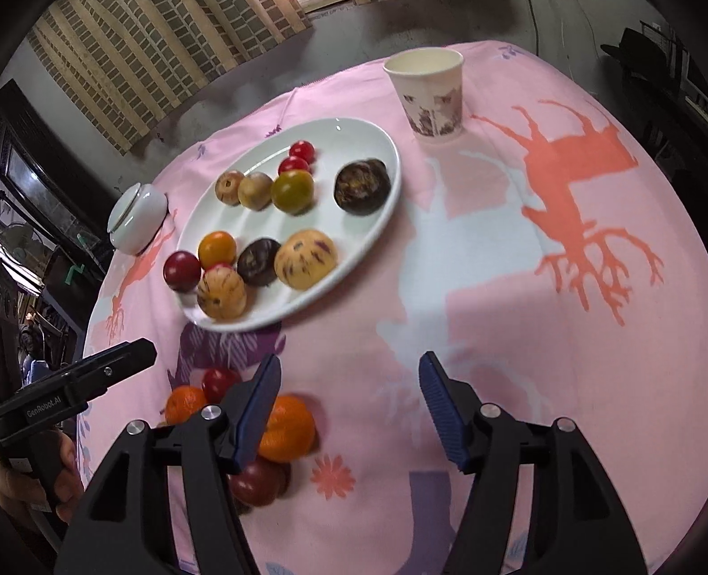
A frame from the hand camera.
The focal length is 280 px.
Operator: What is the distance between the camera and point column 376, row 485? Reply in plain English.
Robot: I'd say 0.136 meters.
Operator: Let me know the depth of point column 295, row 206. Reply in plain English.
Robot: The camera is 0.235 meters from point column 295, row 206.
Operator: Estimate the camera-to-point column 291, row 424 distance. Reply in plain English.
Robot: 0.146 meters.
